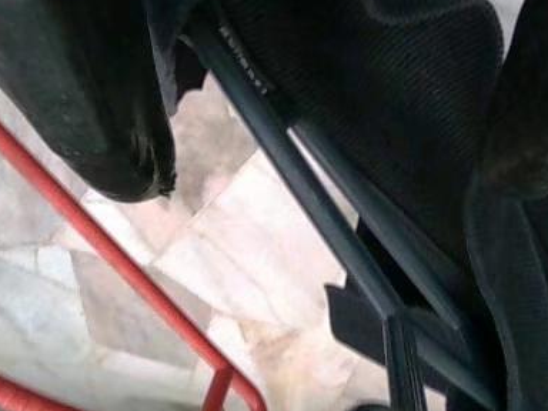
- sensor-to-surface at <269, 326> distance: 44.7 inches
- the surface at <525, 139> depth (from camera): 3.2 inches
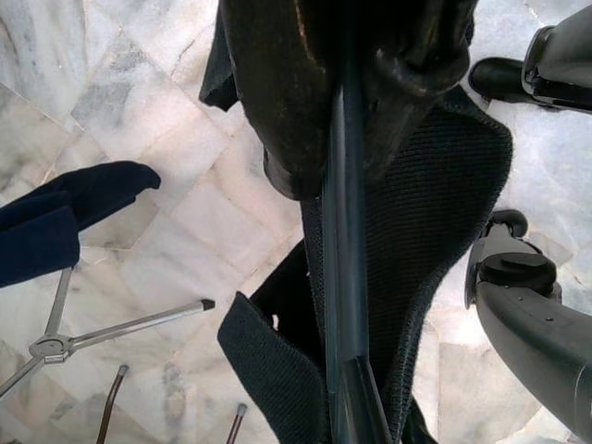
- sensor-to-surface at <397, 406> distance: 3.7 inches
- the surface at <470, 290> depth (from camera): 18.5 inches
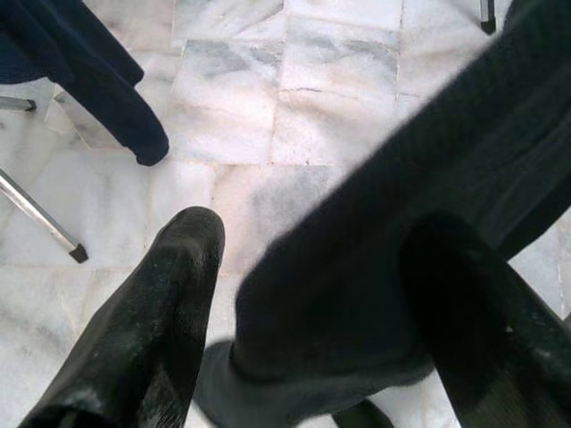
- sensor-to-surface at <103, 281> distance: 28.9 inches
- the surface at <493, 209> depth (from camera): 3.9 inches
